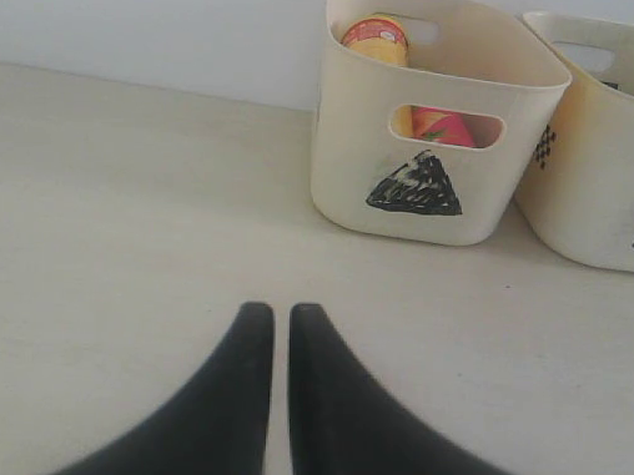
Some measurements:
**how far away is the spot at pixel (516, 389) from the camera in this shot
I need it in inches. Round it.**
The spot at pixel (516, 389) sits about 15 in away.

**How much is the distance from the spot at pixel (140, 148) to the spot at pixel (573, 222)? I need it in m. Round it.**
That's roughly 0.37 m.

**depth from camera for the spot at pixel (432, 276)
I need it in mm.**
Estimated at 464 mm.

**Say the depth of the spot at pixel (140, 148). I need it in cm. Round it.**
It's 55 cm away.

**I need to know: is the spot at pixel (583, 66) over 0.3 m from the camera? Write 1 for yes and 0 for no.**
1

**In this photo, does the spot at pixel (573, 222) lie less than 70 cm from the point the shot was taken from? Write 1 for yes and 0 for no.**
1

